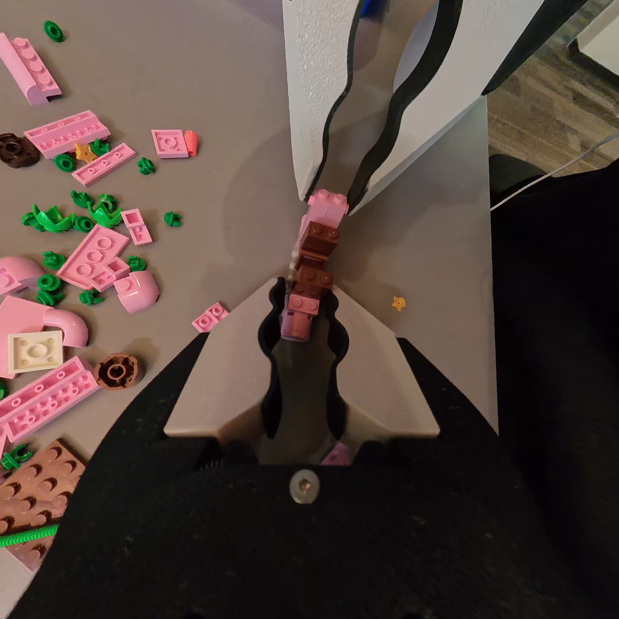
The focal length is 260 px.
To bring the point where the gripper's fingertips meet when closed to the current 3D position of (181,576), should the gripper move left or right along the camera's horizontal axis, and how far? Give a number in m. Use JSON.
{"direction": "left", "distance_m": 0.020}

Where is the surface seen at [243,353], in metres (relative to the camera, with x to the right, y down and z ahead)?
(-0.022, 0.015, 0.086)

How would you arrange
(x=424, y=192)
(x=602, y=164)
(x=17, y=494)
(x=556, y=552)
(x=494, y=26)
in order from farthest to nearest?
(x=602, y=164), (x=424, y=192), (x=556, y=552), (x=17, y=494), (x=494, y=26)

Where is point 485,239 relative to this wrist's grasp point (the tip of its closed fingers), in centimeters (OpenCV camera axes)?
(14.5, -4.3, 6.0)

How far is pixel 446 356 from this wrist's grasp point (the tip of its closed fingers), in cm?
10.6

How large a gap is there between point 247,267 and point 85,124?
4.26 inches

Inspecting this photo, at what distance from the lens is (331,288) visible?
0.126m

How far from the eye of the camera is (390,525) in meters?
0.045

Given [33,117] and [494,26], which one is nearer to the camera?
[494,26]

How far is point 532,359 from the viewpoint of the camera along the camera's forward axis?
168 millimetres

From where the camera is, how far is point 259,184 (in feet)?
0.539

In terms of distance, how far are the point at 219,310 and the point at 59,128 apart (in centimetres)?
11.8

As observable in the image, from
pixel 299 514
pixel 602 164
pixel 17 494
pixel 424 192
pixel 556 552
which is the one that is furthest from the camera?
pixel 602 164

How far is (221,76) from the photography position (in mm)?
174

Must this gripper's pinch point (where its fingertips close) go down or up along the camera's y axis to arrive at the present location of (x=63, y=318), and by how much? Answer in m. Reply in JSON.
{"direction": "down", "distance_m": 0.018}

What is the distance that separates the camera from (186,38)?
6.80 inches

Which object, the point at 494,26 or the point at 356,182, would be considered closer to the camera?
the point at 494,26

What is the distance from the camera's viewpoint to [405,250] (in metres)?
0.186

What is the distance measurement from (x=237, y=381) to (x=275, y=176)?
0.142 meters

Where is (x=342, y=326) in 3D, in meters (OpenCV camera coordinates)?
(0.013, 0.007, 0.100)

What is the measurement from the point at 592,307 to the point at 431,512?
0.586 feet

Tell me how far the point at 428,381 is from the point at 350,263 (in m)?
0.107

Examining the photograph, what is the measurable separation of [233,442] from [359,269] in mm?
135

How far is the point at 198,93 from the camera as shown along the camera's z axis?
166 mm

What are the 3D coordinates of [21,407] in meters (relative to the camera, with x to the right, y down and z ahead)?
(-0.111, 0.038, 0.101)

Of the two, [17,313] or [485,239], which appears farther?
[485,239]

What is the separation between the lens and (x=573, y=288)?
161mm
